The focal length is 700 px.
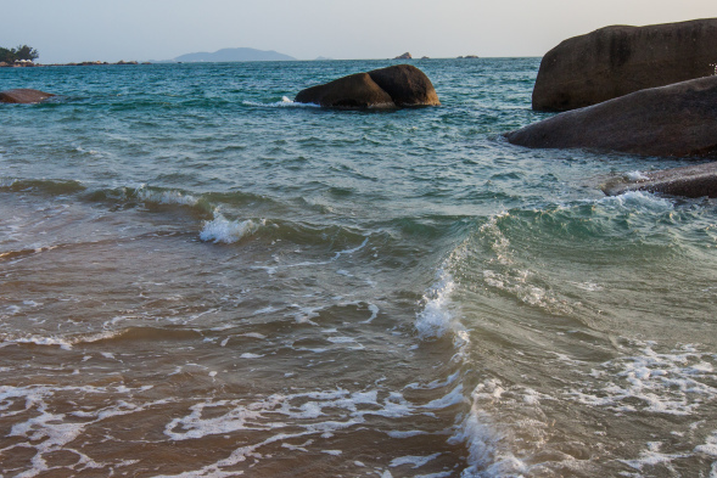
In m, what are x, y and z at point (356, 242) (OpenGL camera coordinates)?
(-0.04, -0.03, -6.29)

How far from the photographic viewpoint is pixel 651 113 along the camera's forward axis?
10935mm

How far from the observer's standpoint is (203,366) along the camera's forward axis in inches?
142

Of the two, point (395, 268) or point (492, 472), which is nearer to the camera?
point (492, 472)

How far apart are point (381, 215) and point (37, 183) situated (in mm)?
4904

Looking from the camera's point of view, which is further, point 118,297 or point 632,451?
point 118,297

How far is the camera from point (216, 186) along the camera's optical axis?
8797 millimetres

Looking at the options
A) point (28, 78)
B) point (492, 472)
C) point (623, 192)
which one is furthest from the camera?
point (28, 78)

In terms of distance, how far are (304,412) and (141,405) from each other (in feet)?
2.47

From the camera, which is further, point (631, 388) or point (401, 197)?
point (401, 197)

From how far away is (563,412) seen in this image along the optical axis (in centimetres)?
317

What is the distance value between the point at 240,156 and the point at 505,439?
369 inches

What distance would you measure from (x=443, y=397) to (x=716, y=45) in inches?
515

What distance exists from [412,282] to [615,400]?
6.77ft

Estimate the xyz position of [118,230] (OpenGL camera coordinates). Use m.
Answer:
(-2.38, 0.08, -6.71)

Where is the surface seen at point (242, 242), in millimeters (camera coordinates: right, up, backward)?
(-1071, -34, -6364)

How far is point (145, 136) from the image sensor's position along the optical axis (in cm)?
1480

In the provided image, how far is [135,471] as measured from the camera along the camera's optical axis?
8.61 ft

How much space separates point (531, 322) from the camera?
14.1 ft

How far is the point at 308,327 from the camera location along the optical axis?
423cm

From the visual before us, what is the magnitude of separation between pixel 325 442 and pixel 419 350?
3.65 ft

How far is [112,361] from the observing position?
3609mm

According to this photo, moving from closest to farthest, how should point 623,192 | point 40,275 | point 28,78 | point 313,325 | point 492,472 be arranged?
1. point 492,472
2. point 313,325
3. point 40,275
4. point 623,192
5. point 28,78
